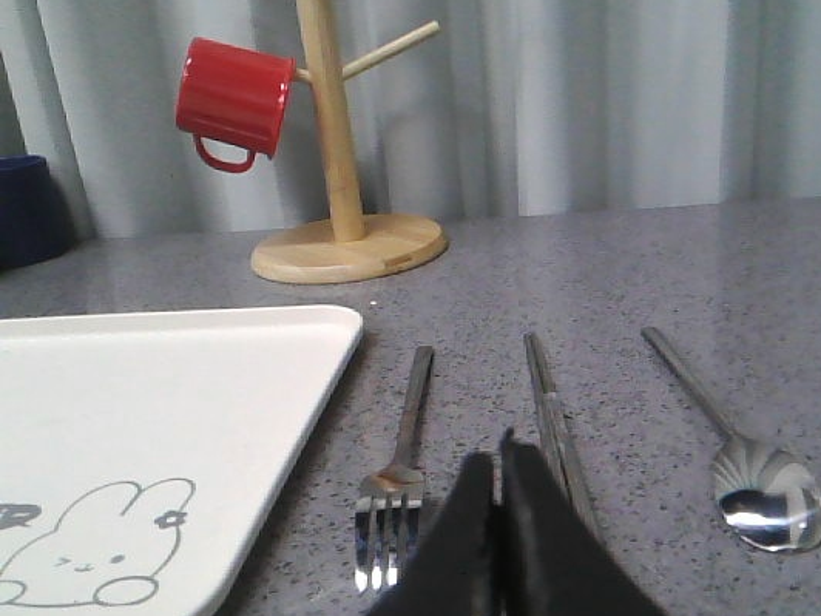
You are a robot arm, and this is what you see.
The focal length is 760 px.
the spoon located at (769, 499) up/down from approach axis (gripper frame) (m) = down by 0.089
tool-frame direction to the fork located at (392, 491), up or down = down
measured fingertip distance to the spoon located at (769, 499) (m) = 0.182
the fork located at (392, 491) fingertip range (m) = 0.159
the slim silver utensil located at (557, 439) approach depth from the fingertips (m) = 0.183
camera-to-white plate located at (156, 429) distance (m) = 0.353
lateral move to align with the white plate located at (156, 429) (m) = left by 0.158
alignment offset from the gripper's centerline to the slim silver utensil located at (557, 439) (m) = right by 0.025, then down by 0.099
